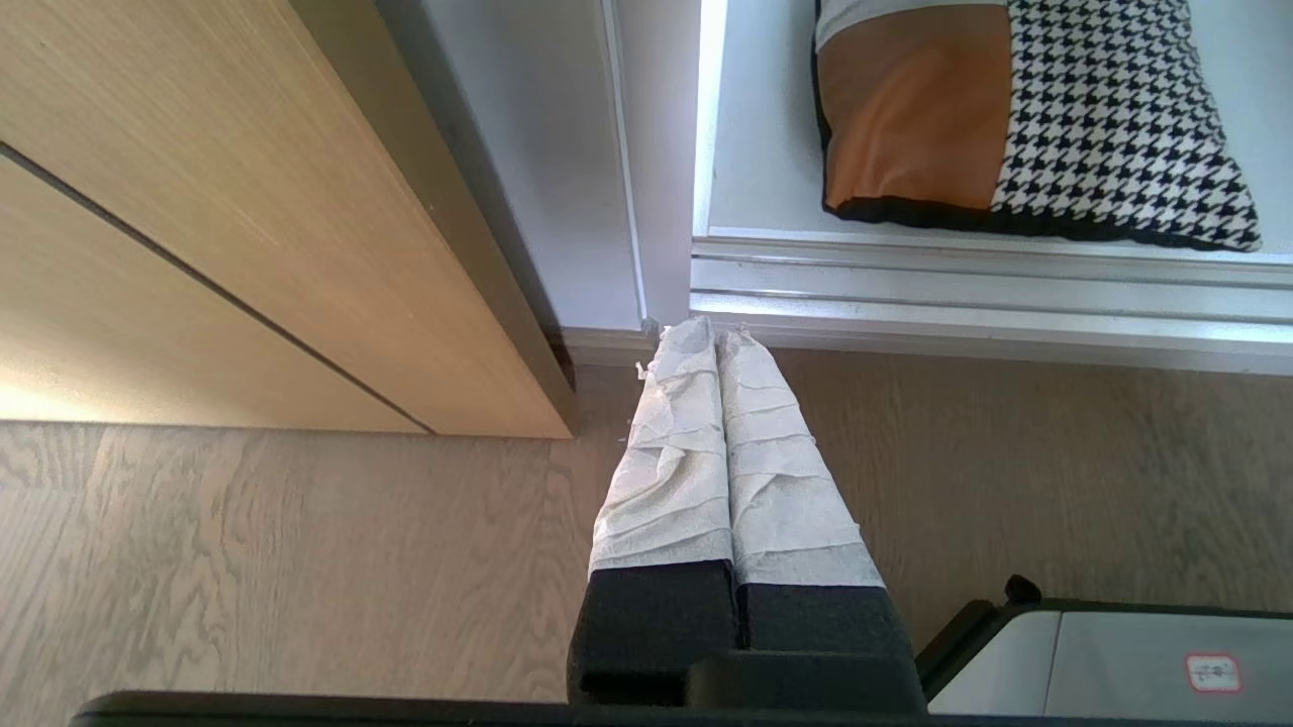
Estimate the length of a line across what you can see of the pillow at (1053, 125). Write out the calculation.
Real span: about 37.0 cm
Edges: (821, 125), (1219, 125)
Apparent span = 1219 - 821 = 398 px
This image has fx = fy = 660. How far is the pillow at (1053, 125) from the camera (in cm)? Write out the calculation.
Depth = focal length * real span / apparent span = 660 * 37.0 / 398 = 61.4 cm
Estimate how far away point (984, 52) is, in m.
0.62
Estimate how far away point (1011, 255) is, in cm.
70.5
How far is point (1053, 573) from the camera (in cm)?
66.8
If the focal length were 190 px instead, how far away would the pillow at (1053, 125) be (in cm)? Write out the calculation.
Depth = focal length * real span / apparent span = 190 * 37.0 / 398 = 17.7 cm
